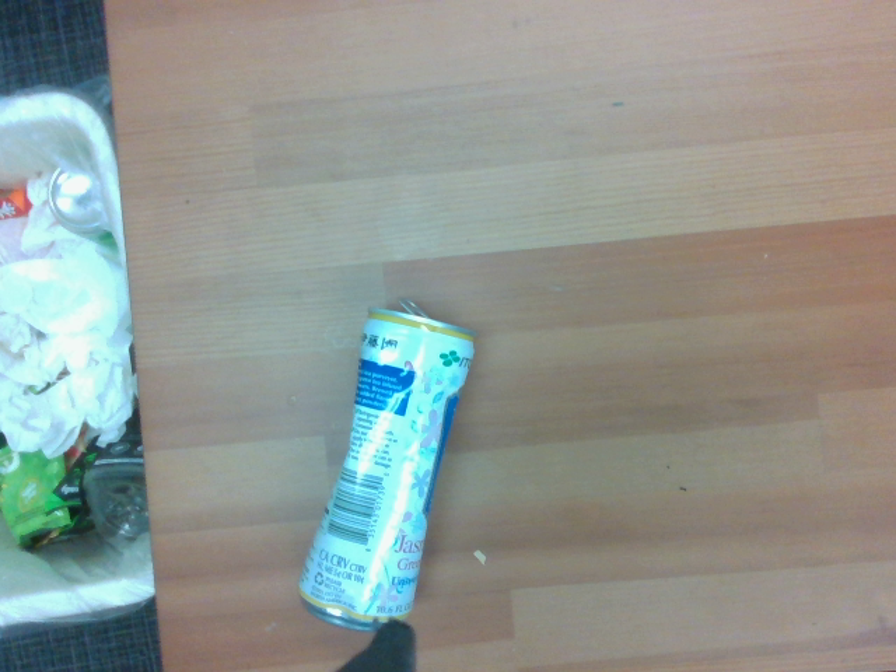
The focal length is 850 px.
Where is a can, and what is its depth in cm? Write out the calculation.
Location: (389, 478)
Edges: (348, 626), (426, 314)
Size in the image = √((426 - 348)² + (626 - 314)²) = 322 px
True size ≈ 14.1 cm
Depth = focal length · true size / size in the image = 850 · 14.1 / 322 = 37.2 cm
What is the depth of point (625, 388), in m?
0.42
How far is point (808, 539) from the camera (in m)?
0.42
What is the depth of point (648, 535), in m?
0.42
